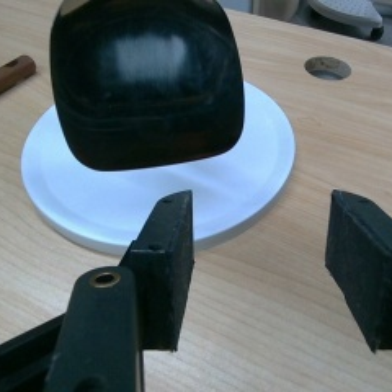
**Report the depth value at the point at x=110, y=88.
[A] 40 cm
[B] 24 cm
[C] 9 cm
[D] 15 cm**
D

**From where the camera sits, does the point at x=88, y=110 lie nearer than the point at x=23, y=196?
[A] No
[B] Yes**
B

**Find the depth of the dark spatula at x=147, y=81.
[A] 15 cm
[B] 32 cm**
A

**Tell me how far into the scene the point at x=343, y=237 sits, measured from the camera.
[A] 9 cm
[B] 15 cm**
A

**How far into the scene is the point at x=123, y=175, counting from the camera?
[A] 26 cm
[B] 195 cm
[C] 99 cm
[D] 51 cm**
A

